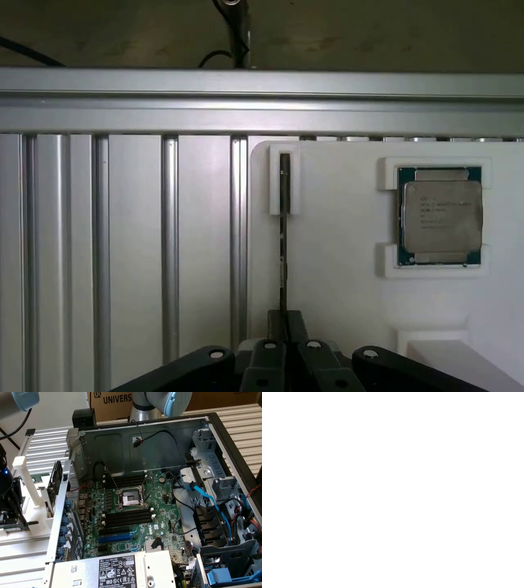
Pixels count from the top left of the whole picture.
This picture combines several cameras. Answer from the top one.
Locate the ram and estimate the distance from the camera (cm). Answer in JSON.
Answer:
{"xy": [284, 237], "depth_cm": 16.5}

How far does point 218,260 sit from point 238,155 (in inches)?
2.43

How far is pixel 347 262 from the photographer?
0.177 meters

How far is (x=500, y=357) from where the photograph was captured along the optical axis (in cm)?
18.0

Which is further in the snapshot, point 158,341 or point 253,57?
point 253,57

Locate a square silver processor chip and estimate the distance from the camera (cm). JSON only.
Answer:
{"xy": [440, 217], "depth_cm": 16.6}

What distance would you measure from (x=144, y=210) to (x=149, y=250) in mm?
23

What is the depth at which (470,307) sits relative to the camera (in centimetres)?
17.9

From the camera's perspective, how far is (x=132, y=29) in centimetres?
101.9

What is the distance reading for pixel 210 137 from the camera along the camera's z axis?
0.184m

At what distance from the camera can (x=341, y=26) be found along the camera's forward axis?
1.036 metres

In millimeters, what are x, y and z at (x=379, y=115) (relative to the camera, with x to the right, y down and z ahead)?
(68, -49, 186)

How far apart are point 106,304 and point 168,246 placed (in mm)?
50

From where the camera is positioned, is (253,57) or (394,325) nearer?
(394,325)

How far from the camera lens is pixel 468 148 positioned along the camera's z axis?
0.590ft

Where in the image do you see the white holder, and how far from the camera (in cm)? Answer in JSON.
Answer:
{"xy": [336, 269], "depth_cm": 17.7}

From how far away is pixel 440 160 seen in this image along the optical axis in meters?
0.171

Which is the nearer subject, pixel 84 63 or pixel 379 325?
pixel 379 325

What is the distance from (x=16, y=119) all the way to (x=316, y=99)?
0.171 m

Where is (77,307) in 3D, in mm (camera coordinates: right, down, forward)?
(-105, 62, 183)
